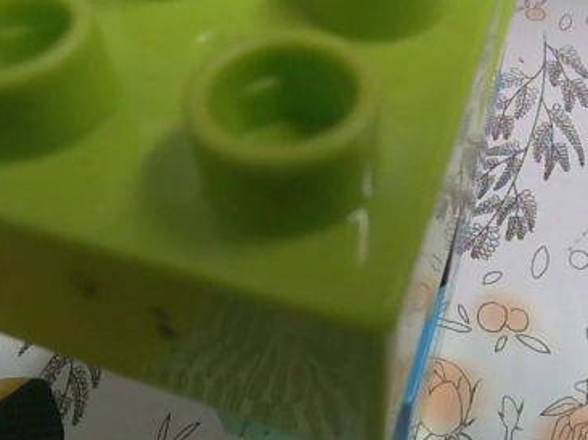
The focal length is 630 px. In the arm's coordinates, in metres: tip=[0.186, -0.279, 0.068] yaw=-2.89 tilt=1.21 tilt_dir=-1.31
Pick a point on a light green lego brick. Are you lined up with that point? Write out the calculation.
Light green lego brick: at (74, 222)
Spot straight below the gripper: (361, 405)
Gap right in the picture ≈ -0.015 m
Gap up in the picture ≈ -0.016 m, ignoring height (the point only appears above the landing spot because of the viewpoint)
Picture right, in the arm's axes = (cos(yaw), sin(yaw)) = (cos(-2.89), sin(-2.89)) = (-0.969, -0.249)
Picture up, in the arm's axes = (-sin(yaw), cos(yaw)) = (0.249, -0.969)
Move = gap right × picture right + gap up × picture up = -0.015 × (-0.969, -0.249) + (-0.016) × (0.249, -0.969) = (0.011, 0.019) m
Goal = tip + move = (0.186, -0.279) + (0.011, 0.019) = (0.197, -0.260) m
Distance to move = √(0.011² + 0.019²) = 0.022 m
Lined up (within 0.02 m)? 0.022 ≥ 0.02, so no
